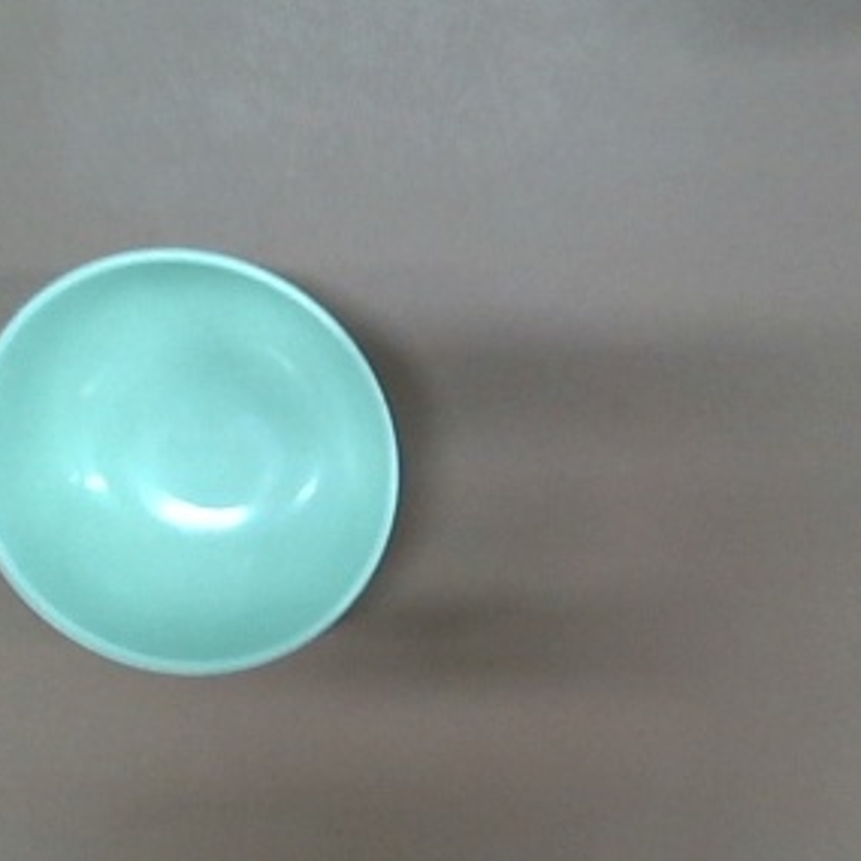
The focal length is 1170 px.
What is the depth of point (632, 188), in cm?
38.6
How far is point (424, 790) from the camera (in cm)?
45.6
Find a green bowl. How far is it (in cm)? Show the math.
Position in the image: (179, 424)
Opposite edges: (181, 252), (181, 672)
Size in the image = 672 - 252 = 420 px
Real size ≈ 13.5 cm
Distance = focal length · real size / size in the image = 1170 · 13.5 / 420 = 37.6 cm
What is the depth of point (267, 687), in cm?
44.5
